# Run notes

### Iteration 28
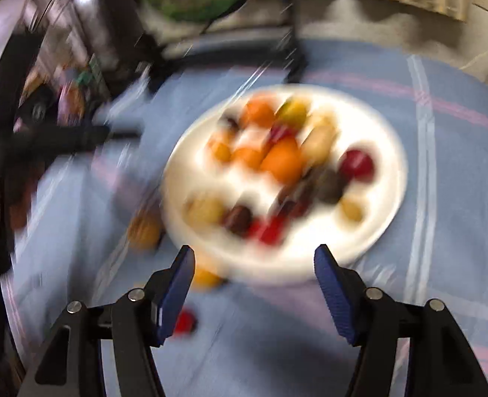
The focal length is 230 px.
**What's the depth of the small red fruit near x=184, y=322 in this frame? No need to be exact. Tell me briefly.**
Looks like 17 cm.

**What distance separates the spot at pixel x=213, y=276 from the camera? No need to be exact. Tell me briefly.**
Close to 19 cm.

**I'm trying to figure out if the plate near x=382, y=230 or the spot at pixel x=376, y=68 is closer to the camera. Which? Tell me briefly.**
The plate near x=382, y=230.

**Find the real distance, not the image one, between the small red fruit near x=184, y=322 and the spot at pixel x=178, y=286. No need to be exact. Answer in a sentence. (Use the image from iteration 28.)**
It's about 11 cm.

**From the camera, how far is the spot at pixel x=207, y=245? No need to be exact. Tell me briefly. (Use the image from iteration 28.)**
Around 19 cm.


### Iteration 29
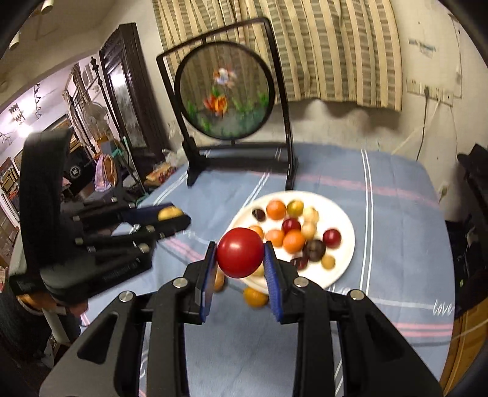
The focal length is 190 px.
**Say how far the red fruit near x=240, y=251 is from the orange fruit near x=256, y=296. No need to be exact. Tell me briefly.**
22 cm

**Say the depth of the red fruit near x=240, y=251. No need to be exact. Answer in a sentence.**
The depth is 10 cm.


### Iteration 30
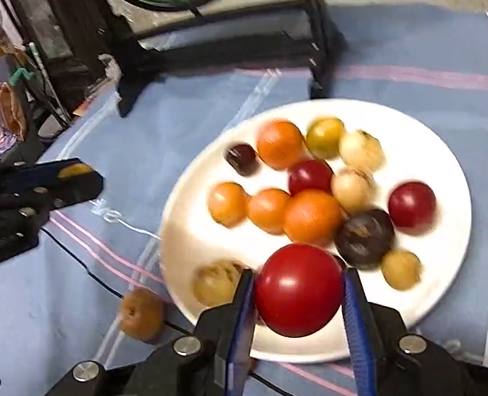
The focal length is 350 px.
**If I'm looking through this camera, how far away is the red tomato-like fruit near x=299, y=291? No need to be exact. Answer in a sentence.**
The depth is 10 cm.

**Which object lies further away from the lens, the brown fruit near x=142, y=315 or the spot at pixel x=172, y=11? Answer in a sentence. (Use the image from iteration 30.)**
The spot at pixel x=172, y=11 is the farther one.

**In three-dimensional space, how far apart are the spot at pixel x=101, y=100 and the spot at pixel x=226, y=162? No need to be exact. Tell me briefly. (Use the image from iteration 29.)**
Estimated: 200 cm.

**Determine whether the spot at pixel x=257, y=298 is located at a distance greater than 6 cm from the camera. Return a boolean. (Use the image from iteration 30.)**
true

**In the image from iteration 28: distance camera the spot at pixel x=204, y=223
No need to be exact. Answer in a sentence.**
I'd estimate 20 cm.

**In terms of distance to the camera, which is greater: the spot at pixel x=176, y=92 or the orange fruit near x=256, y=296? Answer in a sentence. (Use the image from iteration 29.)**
I'd go with the spot at pixel x=176, y=92.

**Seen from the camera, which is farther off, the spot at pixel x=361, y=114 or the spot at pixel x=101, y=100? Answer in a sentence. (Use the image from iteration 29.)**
It's the spot at pixel x=101, y=100.

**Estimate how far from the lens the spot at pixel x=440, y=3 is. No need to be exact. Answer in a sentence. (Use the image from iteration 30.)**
It's 79 cm away.

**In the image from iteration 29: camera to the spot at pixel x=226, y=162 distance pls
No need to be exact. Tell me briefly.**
About 61 cm.

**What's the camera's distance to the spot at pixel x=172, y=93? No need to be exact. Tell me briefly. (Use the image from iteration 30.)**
Estimated at 53 cm.

